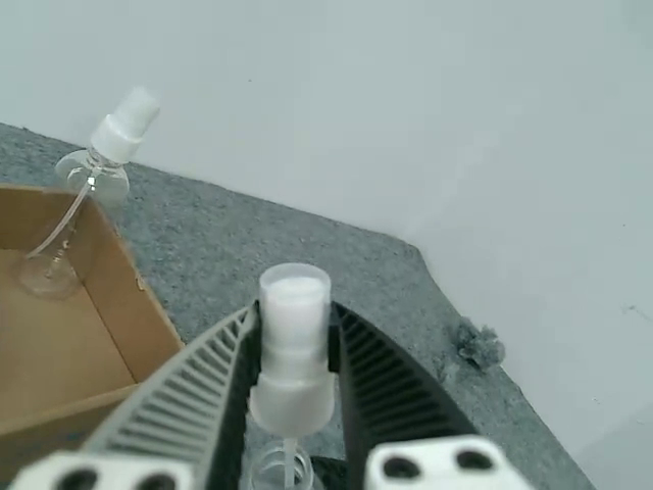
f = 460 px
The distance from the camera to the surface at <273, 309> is 12.4 centimetres.
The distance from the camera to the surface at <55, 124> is 48.9 centimetres.
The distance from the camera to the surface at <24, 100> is 46.4 centimetres.
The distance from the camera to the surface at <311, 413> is 13.4 centimetres.
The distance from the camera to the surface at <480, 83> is 66.4 centimetres.
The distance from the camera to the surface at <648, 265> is 61.8 centimetres.
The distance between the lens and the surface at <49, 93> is 46.8 centimetres.
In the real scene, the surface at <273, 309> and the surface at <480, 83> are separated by 64.2 centimetres, point to point.
